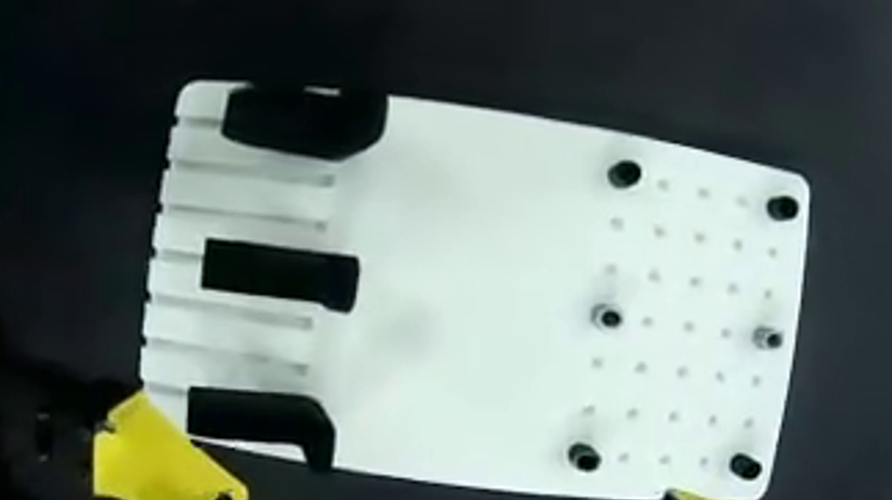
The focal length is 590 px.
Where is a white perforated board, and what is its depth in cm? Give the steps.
Position in the image: (473, 368)
Opposite edges: (446, 481), (502, 115)
Apparent size = sqrt((502 - 446)**2 + (481 - 115)**2) = 370 px
Actual size ~ 15.7 cm
Depth = focal length * actual size / apparent size = 590 * 15.7 / 370 = 25.0 cm
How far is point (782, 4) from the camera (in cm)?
24.6
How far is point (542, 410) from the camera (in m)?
0.241
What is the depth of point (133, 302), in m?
0.240
